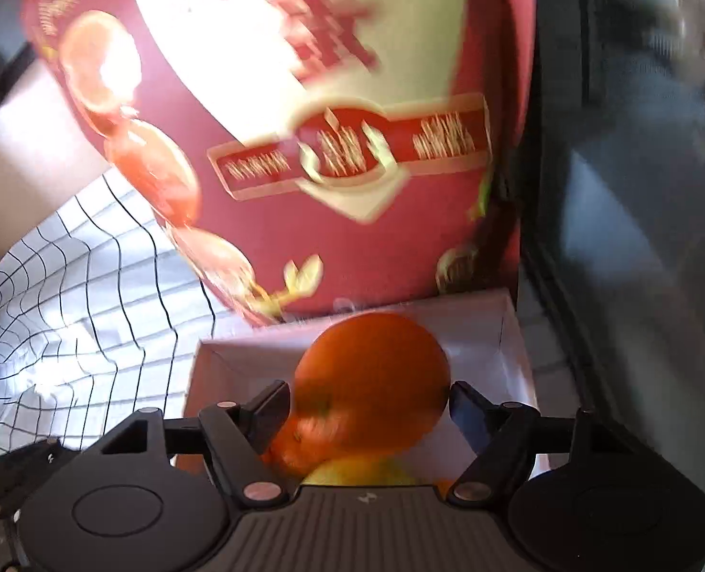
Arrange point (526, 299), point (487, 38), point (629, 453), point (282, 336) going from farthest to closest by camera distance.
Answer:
point (526, 299) > point (282, 336) > point (487, 38) > point (629, 453)

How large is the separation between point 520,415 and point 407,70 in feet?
0.37

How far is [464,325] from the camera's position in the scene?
0.19m

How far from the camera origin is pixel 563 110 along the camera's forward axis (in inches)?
6.25

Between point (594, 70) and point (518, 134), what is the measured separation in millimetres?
99

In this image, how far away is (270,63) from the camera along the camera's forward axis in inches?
4.24

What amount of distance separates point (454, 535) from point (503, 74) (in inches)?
5.49

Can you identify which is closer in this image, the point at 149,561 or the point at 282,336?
the point at 149,561

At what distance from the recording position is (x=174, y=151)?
14.5 cm

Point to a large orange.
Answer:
(371,377)

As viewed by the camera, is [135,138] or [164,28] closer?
[164,28]

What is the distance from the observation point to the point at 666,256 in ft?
0.32

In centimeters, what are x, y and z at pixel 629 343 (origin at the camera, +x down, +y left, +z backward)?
(2.6, -13.2, -13.1)

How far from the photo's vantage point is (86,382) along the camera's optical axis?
332 millimetres

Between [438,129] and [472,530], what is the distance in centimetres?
12.2

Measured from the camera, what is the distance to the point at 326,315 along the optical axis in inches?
8.41

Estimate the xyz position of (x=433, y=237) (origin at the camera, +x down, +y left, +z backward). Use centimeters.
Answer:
(-2.2, -3.6, -15.8)

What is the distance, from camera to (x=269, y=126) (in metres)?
0.13

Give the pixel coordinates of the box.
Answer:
(512, 357)
